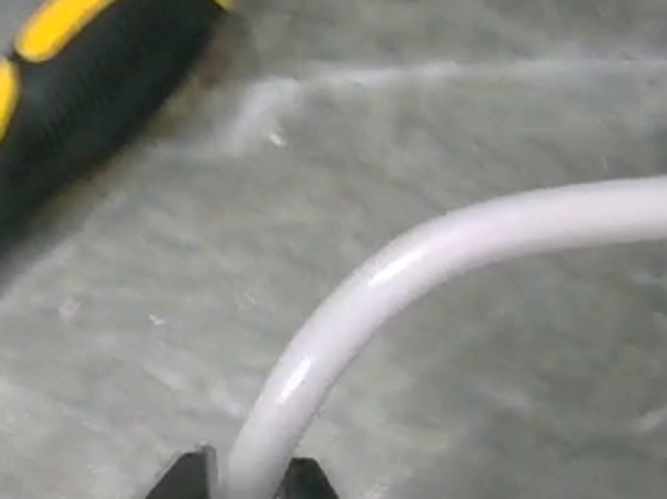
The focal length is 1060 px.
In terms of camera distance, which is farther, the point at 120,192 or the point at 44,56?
the point at 120,192

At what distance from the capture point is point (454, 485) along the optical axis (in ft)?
0.692

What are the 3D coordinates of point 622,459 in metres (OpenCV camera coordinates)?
(0.056, 0.041, 0.206)

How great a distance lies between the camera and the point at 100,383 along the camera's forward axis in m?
0.224

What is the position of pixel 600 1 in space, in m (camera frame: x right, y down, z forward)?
(0.051, -0.047, 0.210)

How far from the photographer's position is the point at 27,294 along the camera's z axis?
0.227 meters

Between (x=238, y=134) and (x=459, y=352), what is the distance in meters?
0.064

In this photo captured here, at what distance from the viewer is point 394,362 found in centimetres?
21.4

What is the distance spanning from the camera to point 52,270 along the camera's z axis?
0.226 m

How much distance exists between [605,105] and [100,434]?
12.4 centimetres

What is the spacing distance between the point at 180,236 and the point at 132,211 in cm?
1.2

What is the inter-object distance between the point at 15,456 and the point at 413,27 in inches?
4.90

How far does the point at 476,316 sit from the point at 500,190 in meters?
0.025

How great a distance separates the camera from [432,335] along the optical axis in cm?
21.3

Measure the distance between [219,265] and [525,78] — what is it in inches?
2.83

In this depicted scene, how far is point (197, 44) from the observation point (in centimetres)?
20.4

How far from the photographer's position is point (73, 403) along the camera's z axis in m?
0.225

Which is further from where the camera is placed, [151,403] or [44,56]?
[151,403]

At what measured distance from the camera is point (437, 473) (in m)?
0.212

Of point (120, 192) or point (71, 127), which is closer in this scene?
point (71, 127)

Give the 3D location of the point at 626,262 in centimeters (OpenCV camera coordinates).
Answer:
(5.7, 0.3, 20.7)
